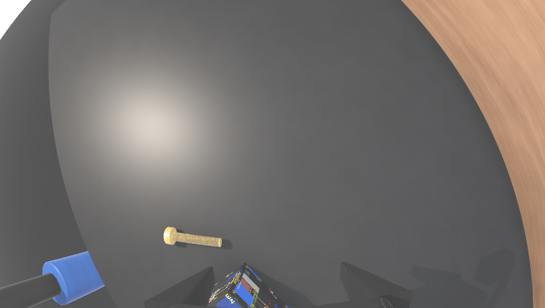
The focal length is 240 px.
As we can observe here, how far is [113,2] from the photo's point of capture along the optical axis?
359 mm

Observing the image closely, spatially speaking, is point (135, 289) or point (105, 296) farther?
point (105, 296)

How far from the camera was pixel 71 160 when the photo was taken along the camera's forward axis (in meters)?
0.31

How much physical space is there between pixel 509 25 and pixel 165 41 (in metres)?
0.50

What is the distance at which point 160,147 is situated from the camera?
0.30m

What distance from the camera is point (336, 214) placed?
0.28 meters

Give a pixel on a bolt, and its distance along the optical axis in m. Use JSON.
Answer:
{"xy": [190, 238], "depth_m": 0.271}

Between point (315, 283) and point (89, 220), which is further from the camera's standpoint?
point (89, 220)

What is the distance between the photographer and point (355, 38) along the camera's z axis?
1.021 ft

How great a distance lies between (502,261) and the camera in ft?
0.81

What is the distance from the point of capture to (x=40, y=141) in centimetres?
133.8

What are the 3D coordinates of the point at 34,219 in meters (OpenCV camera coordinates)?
(-2.048, 0.567, 1.252)

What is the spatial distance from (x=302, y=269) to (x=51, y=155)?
6.819 feet

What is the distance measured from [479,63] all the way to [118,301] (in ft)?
2.22

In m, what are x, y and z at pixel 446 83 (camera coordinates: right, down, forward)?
(0.275, -0.112, 0.294)

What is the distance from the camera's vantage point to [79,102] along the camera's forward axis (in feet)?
1.07

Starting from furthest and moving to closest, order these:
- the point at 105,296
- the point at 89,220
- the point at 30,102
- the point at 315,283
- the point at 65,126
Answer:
1. the point at 30,102
2. the point at 105,296
3. the point at 65,126
4. the point at 89,220
5. the point at 315,283

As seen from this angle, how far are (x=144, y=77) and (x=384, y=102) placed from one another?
14.02 inches
